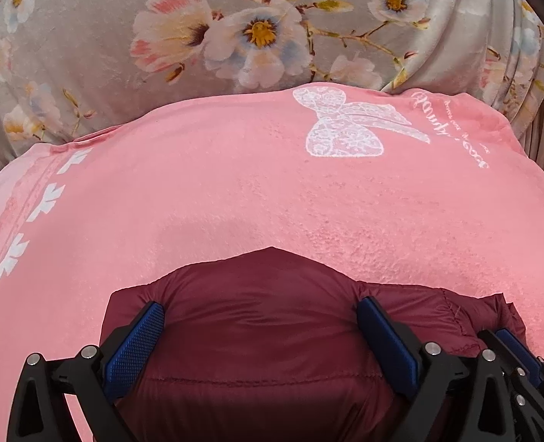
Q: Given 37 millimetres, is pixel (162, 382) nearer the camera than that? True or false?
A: False.
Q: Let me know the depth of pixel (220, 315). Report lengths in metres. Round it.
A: About 0.10 metres.
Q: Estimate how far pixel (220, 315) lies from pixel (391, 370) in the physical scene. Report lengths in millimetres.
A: About 80 millimetres.
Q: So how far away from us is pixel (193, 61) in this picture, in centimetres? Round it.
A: About 38 centimetres.
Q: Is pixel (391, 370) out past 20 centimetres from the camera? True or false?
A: False.
